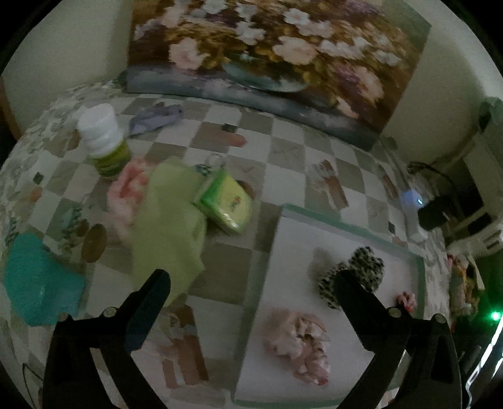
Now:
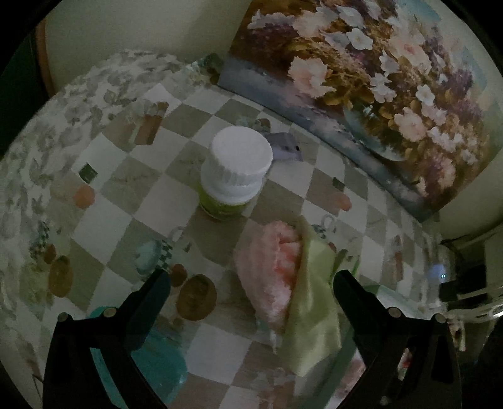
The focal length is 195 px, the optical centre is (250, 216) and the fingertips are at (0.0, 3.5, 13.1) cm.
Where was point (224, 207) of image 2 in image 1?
[100, 162]
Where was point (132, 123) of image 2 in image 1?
[65, 138]
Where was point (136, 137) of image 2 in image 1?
[68, 146]
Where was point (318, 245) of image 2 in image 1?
[171, 168]
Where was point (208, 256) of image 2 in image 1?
[104, 208]
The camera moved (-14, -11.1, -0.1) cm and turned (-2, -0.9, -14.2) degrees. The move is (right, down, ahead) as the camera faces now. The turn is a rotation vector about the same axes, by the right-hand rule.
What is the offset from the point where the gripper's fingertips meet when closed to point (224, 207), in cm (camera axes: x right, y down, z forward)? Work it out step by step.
Match in image 1: (100, 162)
Lens distortion: too large to triangulate
Estimated depth ≈ 18.6 cm
Right of the camera = (x - centre x) * depth / focal length = (224 - 250) * 18.6 / 195 = -2.5 cm
Down from the camera = (y - centre y) * depth / focal length = (207 - 216) * 18.6 / 195 = -0.9 cm
From the fingertips = (right, down, depth) - fingertips = (-2.5, -0.9, 18.6) - (0.0, 3.5, 13.1) = (-2.5, -4.4, 5.5) cm
If I closed now, would that point be between the fingertips? no
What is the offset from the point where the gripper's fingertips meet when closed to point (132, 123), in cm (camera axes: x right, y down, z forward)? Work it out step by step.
Match in image 1: (65, 138)
Lens distortion: too large to triangulate
Estimated depth ≈ 22.6 cm
Right of the camera ≈ -17.7 cm
Down from the camera ≈ -13.8 cm
From the fingertips = (right, down, depth) - fingertips = (-17.7, -13.8, 22.6) - (0.0, 3.5, 13.1) = (-17.7, -17.3, 9.5) cm
If I closed now, would that point be between the fingertips? no
